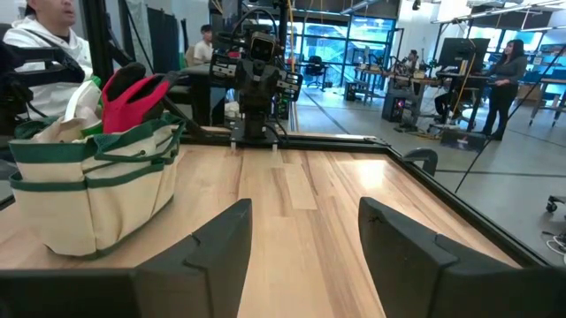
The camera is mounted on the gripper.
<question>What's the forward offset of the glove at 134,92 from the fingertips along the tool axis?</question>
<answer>26.8 centimeters</answer>
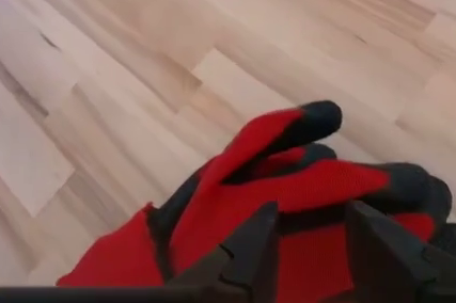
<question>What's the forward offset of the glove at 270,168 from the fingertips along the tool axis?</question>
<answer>3.7 centimeters</answer>
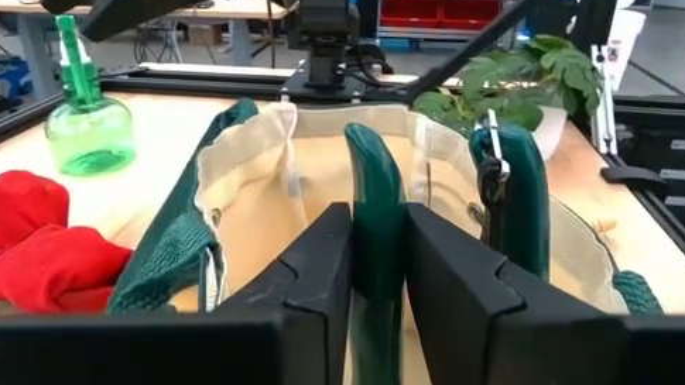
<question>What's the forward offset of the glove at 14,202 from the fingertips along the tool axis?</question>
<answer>20.1 centimeters</answer>
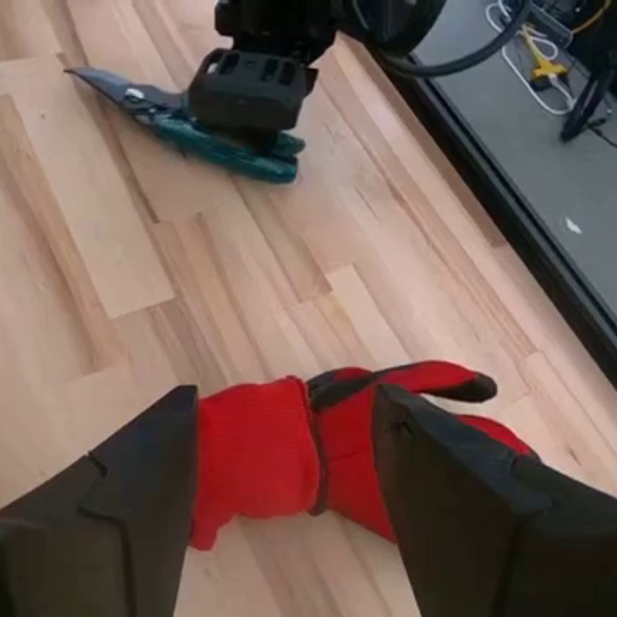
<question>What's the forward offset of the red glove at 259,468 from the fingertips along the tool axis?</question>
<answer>11.4 centimeters</answer>
